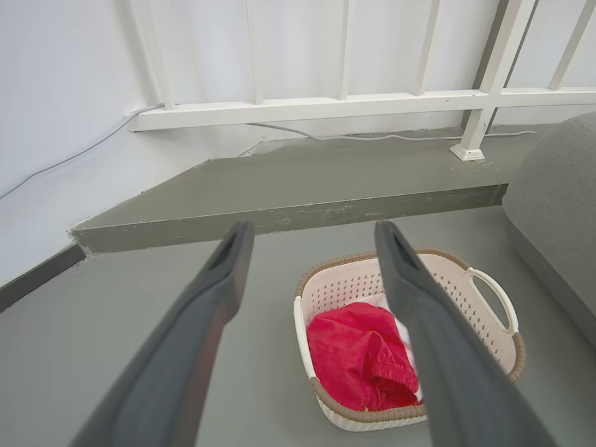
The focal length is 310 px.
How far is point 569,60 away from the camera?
2.363 feet

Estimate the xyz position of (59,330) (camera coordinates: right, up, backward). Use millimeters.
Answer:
(-437, -197, -555)

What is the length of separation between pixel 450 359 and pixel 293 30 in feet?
3.013

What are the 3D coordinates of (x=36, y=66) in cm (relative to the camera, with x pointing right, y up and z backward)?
(-42.2, 25.4, -47.0)

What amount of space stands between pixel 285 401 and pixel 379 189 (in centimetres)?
50.4

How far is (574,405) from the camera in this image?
0.438 meters

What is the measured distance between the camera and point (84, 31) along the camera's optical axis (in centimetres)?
50.0

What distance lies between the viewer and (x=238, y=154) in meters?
0.933

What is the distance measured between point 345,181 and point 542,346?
0.512 m

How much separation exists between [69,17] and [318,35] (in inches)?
22.81

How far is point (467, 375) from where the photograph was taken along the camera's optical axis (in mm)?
59

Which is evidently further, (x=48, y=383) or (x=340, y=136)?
(x=340, y=136)

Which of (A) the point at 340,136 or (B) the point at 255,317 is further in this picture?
(A) the point at 340,136

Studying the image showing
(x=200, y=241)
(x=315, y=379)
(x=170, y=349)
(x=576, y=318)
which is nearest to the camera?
(x=170, y=349)

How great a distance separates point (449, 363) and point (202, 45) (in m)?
0.809

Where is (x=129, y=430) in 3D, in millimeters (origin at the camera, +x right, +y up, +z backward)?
(-29, -36, -52)

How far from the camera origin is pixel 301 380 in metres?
0.486

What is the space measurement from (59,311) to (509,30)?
44.14 inches

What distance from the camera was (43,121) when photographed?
0.513 m

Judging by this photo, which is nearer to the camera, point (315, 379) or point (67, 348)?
point (315, 379)

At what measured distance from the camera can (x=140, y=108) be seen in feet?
2.094

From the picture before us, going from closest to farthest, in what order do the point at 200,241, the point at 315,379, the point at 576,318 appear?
the point at 315,379 < the point at 576,318 < the point at 200,241

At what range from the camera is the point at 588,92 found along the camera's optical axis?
0.780 meters
